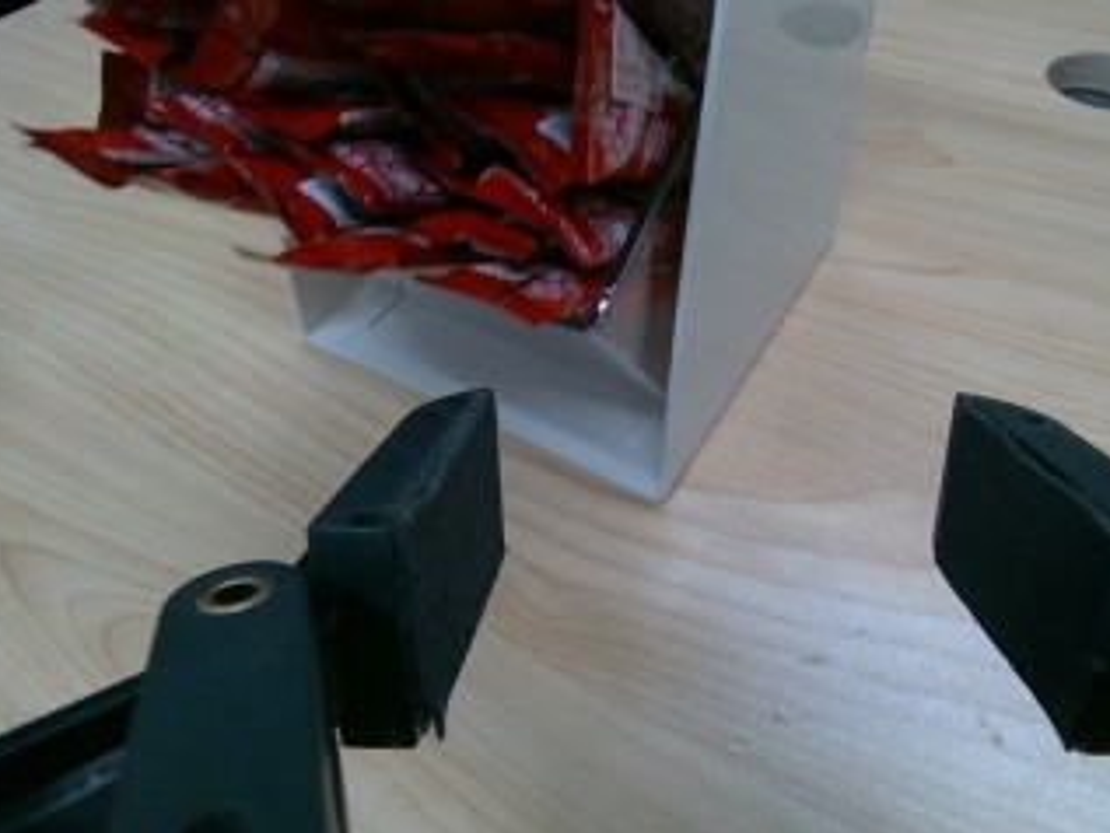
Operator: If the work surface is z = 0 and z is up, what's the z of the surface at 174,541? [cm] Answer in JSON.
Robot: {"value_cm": 0.0}
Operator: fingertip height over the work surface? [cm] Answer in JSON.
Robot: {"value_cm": 8.5}
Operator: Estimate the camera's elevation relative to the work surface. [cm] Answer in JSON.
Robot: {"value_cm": 17.8}
